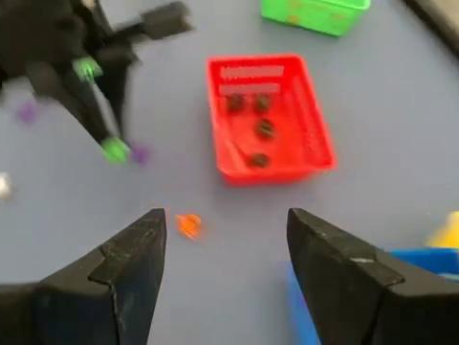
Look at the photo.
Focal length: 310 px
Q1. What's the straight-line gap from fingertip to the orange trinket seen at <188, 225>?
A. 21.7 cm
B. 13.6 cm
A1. A. 21.7 cm

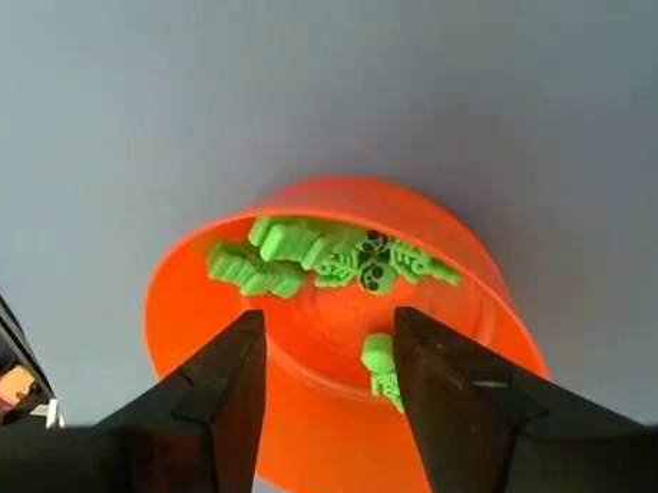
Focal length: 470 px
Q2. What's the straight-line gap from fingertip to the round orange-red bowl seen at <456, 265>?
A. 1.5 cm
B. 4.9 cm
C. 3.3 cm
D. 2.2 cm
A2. C. 3.3 cm

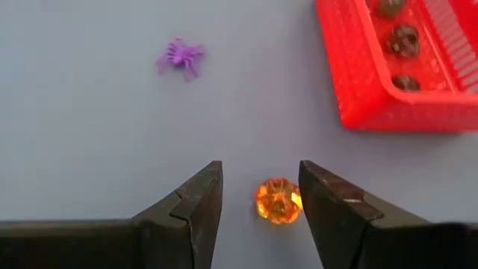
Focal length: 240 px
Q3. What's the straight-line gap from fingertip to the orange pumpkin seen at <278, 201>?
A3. 1.9 cm

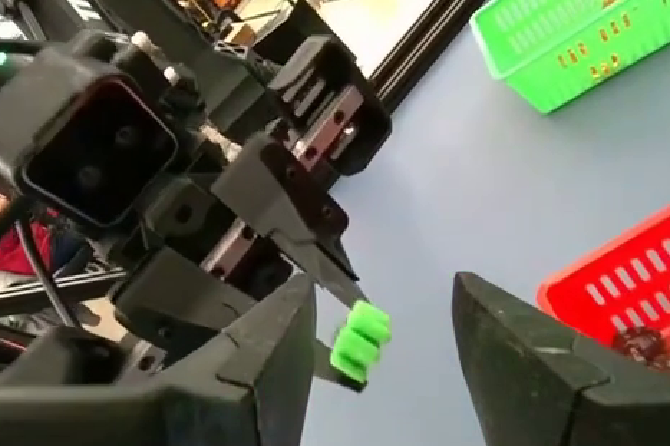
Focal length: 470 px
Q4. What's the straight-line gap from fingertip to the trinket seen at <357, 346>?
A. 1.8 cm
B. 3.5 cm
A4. A. 1.8 cm

